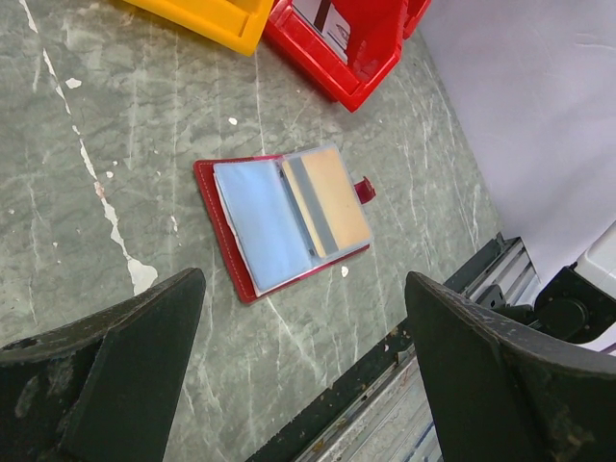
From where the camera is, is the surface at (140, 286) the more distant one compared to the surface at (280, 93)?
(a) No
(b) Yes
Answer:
a
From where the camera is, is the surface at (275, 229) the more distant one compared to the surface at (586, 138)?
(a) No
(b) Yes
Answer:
a
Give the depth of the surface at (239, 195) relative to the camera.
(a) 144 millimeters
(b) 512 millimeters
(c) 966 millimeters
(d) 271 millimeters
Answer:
d
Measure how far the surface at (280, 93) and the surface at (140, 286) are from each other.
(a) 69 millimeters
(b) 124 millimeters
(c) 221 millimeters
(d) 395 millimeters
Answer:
c
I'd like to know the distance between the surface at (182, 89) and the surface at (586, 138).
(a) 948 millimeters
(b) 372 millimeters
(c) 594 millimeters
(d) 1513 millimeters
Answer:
c
